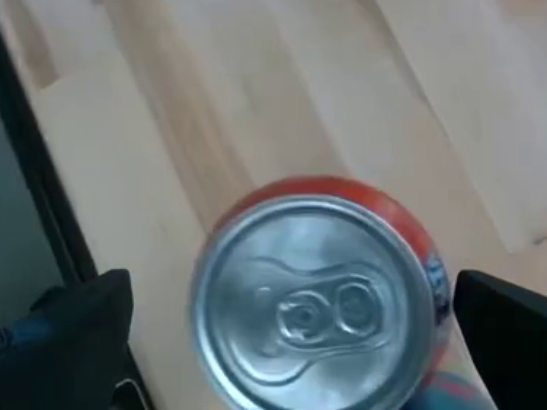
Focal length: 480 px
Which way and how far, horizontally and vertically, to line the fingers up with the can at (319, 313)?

0.2 centimeters right and 0.1 centimeters down should do it.

